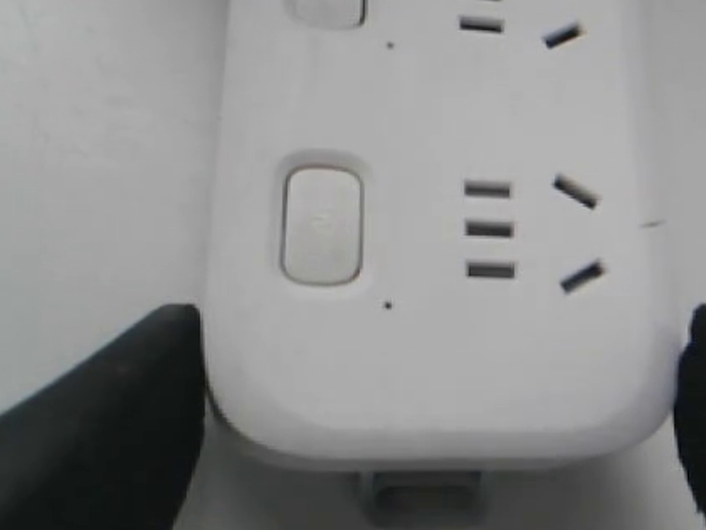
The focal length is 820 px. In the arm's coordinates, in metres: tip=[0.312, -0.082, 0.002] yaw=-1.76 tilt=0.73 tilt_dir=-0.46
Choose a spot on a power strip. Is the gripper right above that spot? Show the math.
Power strip: at (442, 350)
Going straight down, the gripper lands at: (450, 398)
Error right in the image ~ -0.005 m
Error up in the image ~ 0.005 m
Image right, in the arm's axes = (cos(yaw), sin(yaw)) = (cos(-1.76), sin(-1.76)) = (-0.188, -0.982)
Image up, in the arm's axes = (-sin(yaw), cos(yaw)) = (0.982, -0.188)
Move = error right * image right + error up * image up = -0.005 * (-0.188, -0.982) + 0.005 * (0.982, -0.188) = (0.006, 0.004) m
Target = tip + move = (0.312, -0.082) + (0.006, 0.004) = (0.318, -0.078) m
Distance to move = sqrt(0.006**2 + 0.004**2) = 0.007 m
Lined up (within 0.02 m)? 0.007 < 0.02, so yes
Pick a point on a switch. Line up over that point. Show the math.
Switch: at (321, 221)
Going straight down, the gripper lands at: (450, 398)
Error right in the image ~ -0.021 m
Error up in the image ~ 0.021 m
Image right, in the arm's axes = (cos(yaw), sin(yaw)) = (cos(-1.76), sin(-1.76)) = (-0.188, -0.982)
Image up, in the arm's axes = (-sin(yaw), cos(yaw)) = (0.982, -0.188)
Move = error right * image right + error up * image up = -0.021 * (-0.188, -0.982) + 0.021 * (0.982, -0.188) = (0.025, 0.017) m
Target = tip + move = (0.312, -0.082) + (0.025, 0.017) = (0.337, -0.065) m
Distance to move = sqrt(0.025**2 + 0.017**2) = 0.030 m
Lined up already (within 0.02 m)? 0.030 >= 0.02, so no
